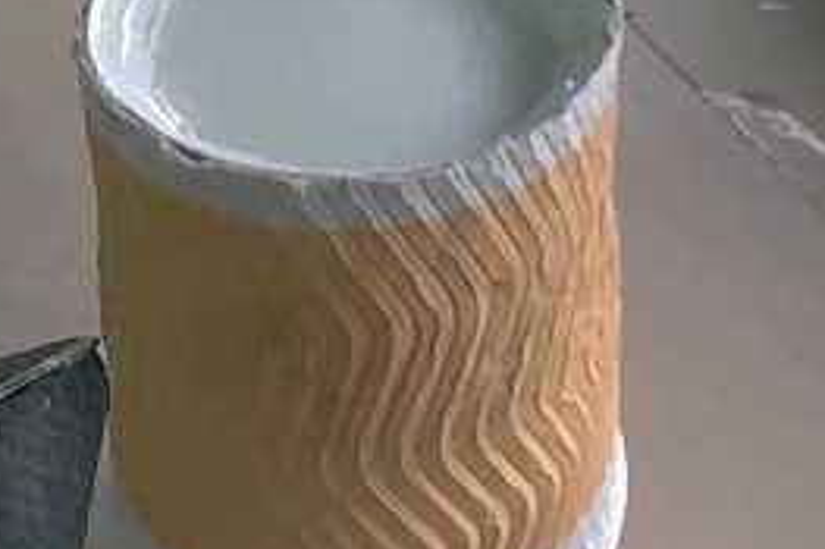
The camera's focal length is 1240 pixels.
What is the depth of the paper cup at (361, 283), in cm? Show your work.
Actual size ≈ 5.7 cm
Endpoints: (101, 287), (619, 280)
Size in the image = √((619 - 101)² + (287 - 280)²) = 518 px
Depth = focal length · actual size / size in the image = 1240 · 5.7 / 518 = 13.6 cm
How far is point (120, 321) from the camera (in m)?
0.14
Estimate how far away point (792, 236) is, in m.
0.32
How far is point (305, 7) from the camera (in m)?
0.14
